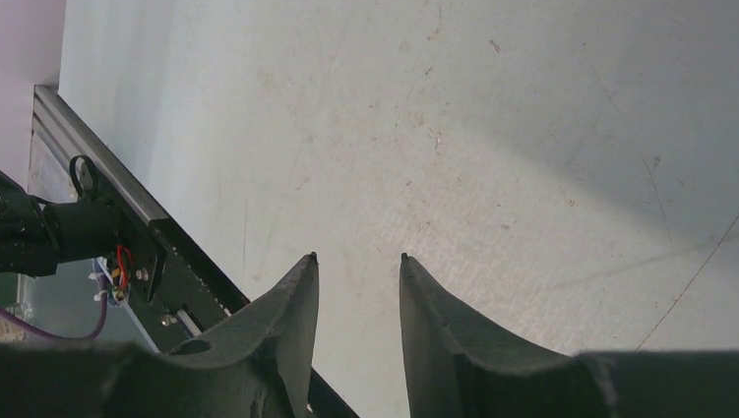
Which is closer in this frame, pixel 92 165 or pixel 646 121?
pixel 646 121

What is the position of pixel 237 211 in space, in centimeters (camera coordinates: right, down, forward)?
(-10.9, 0.3, 34.8)

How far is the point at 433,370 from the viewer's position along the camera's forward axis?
0.08 meters

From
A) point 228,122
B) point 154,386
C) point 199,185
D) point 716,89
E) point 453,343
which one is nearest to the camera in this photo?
point 154,386

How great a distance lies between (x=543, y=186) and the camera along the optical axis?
202 mm

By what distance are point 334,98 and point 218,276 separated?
7.99 inches

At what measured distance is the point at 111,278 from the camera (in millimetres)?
470

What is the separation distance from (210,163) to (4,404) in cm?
35.7

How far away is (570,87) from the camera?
19.2 centimetres

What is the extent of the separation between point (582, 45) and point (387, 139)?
11.0 centimetres

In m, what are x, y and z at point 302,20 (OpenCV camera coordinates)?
(-0.045, -0.127, 0.286)

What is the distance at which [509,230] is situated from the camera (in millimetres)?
214

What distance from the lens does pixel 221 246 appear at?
366 millimetres

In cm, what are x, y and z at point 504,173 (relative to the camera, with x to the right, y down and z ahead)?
(6.7, -1.8, 21.3)

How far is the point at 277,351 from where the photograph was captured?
0.236 ft

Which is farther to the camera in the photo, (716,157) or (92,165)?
(92,165)

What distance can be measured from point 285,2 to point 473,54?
5.91 inches

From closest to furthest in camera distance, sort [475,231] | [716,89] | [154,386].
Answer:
[154,386] → [716,89] → [475,231]

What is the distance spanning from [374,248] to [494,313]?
0.269 ft

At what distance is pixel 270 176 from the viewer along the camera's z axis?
320 mm

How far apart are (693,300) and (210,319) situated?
359mm

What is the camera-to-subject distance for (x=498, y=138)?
0.700 feet
